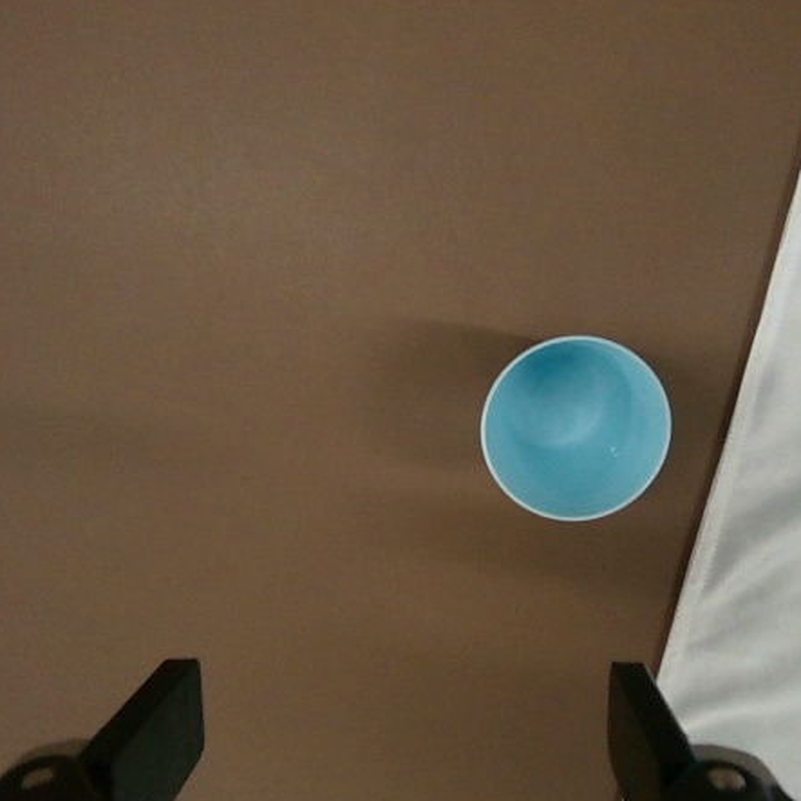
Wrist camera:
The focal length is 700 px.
**To blur out the blue cup for privacy, which half of the image should I blur, left or right?**
right

**If the gripper sweeps from the far left of the camera view to the far right, does it pass the blue cup before or after passing its current position?**
after

